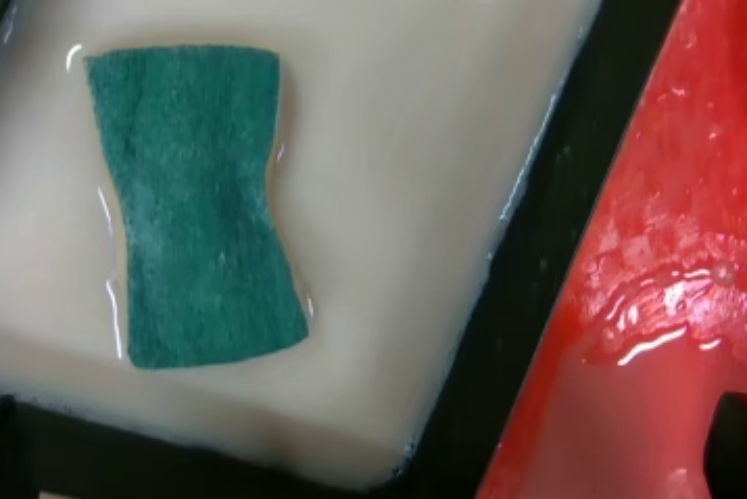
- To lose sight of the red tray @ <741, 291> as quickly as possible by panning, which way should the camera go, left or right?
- Left.
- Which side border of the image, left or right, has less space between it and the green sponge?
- Left.
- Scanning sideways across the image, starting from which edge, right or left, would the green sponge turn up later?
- Right.
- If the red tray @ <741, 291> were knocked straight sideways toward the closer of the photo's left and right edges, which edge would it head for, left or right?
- Right.
